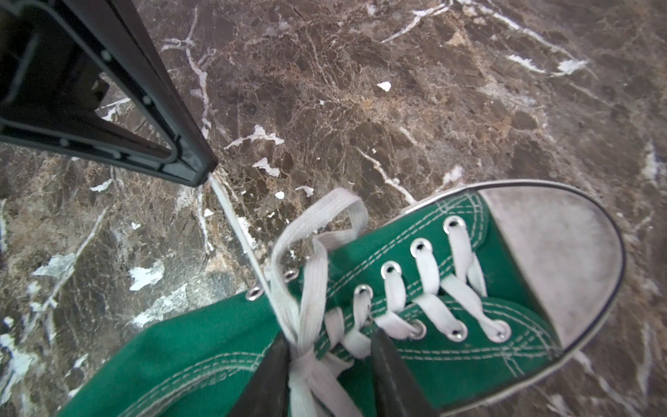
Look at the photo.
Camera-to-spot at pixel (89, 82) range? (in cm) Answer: 10.0 centimetres
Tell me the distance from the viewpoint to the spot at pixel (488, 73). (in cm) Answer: 18.3 centimetres
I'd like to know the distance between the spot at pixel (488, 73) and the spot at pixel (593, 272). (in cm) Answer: 15.1 centimetres
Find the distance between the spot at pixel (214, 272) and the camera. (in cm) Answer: 15.1 centimetres
